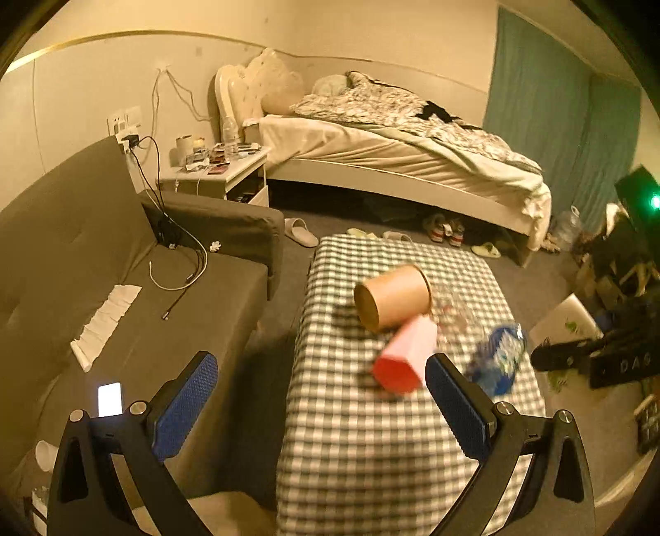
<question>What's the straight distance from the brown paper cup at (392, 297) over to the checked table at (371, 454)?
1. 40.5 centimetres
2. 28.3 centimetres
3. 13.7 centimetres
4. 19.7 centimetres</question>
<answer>4.</answer>
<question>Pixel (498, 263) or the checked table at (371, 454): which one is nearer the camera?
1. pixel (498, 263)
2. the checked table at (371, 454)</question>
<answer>2.</answer>
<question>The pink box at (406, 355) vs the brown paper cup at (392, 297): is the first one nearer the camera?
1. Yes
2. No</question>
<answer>1.</answer>
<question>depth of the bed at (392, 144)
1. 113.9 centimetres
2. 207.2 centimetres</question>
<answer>1.</answer>
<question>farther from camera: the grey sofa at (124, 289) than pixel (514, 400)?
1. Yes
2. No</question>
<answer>1.</answer>
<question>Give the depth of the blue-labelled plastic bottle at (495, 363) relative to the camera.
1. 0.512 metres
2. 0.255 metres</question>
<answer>2.</answer>
